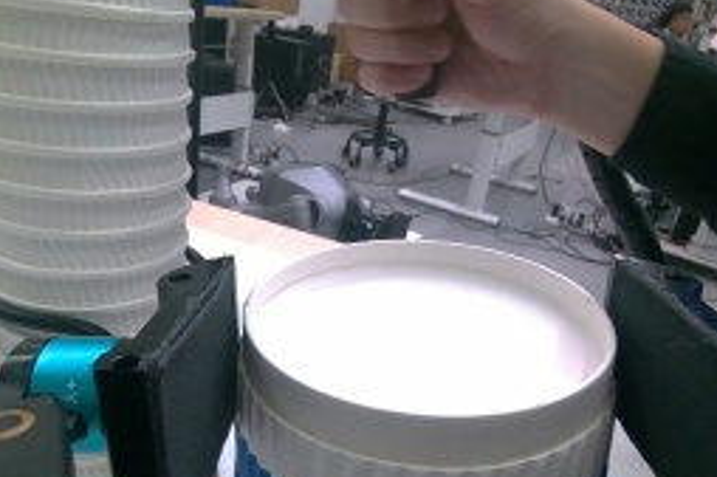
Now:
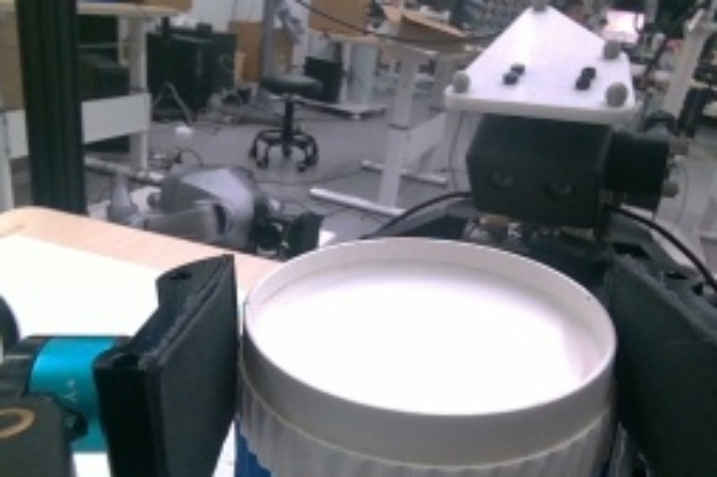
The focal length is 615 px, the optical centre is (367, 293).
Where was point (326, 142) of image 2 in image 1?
[417, 144]
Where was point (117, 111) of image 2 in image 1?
[223, 107]
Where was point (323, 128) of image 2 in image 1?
[414, 130]
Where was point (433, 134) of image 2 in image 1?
[525, 141]
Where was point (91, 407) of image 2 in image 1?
on the gripper
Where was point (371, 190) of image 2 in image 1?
[459, 194]
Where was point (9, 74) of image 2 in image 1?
hidden
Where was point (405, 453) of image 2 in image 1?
moved
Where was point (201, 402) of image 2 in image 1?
on the gripper
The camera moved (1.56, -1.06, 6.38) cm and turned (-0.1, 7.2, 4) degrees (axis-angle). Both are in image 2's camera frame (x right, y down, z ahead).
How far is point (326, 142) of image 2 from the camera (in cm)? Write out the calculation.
Match in image 1: (417, 144)
Lens distortion: small
Corrected for the turn = (417, 144) rotated by (0.1, -7.2, -4) degrees = (329, 143)
Parallax in x = 329 - 326 = 3 px, too small to triangulate
Estimated depth ≈ 393.1 cm
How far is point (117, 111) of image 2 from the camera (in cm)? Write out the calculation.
Match in image 1: (223, 107)
Lens distortion: small
Corrected for the turn = (223, 107) rotated by (0.1, -7.2, -4) degrees = (125, 112)
Parallax in x = 125 - 117 = 8 px, too small to triangulate
Estimated depth ≈ 244.7 cm
